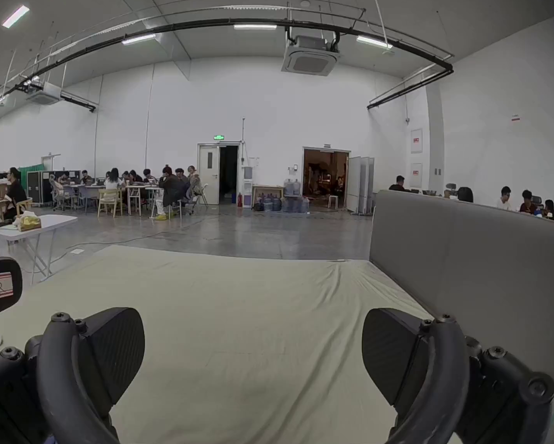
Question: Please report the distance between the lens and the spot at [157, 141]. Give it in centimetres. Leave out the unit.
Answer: 566

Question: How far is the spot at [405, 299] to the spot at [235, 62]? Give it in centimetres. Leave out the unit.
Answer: 707

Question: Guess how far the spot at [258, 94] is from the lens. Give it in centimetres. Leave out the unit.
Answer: 572

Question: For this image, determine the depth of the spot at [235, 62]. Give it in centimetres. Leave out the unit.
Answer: 541

